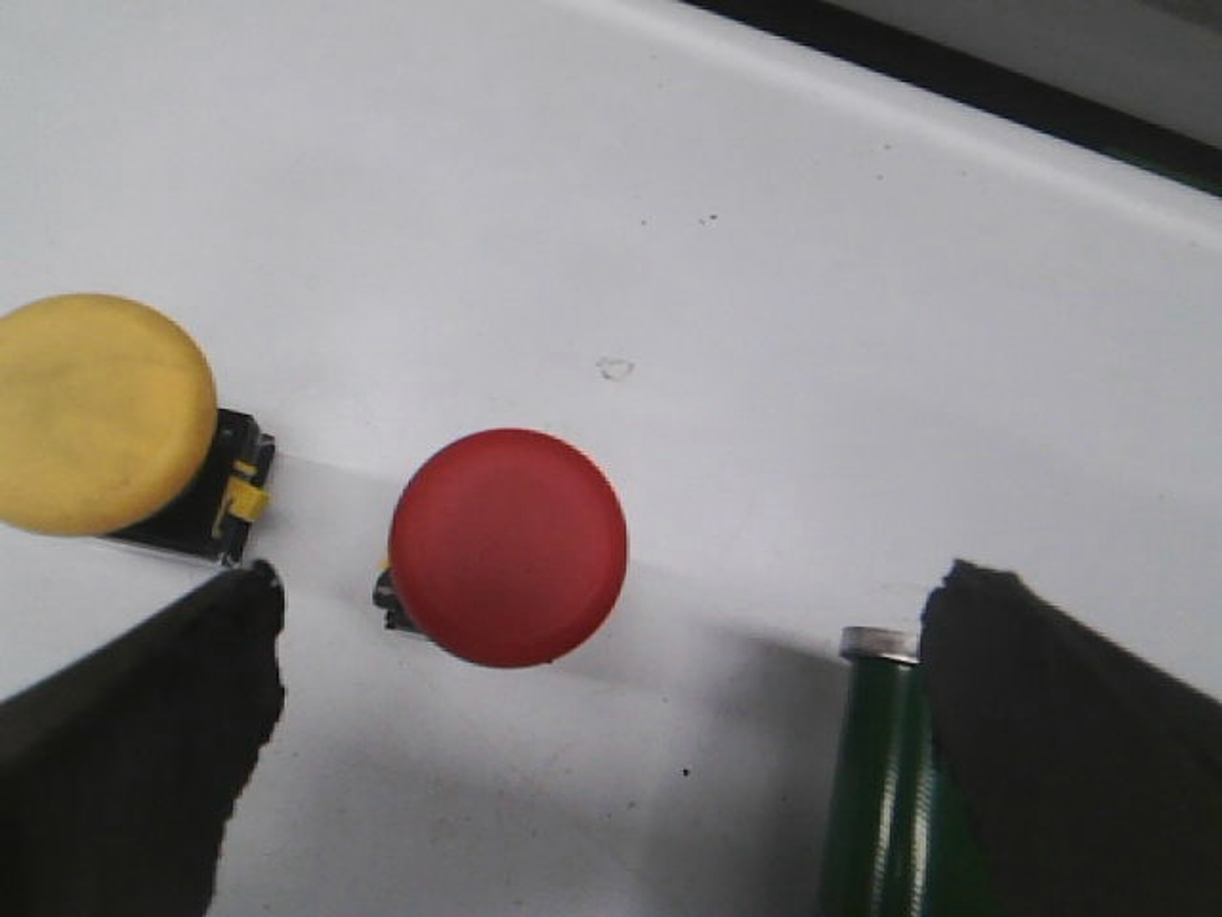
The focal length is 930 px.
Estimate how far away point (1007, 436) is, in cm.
26.0
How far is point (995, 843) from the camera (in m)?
0.089
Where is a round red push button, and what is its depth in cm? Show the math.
Location: (508, 547)
Edge pixels: (391, 519), (625, 577)
Size in pixels = √((625 - 391)² + (577 - 519)²) = 241 px
True size ≈ 3.9 cm
Depth = focal length · true size / size in pixels = 930 · 3.9 / 241 = 15.0 cm
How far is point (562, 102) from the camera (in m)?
0.262
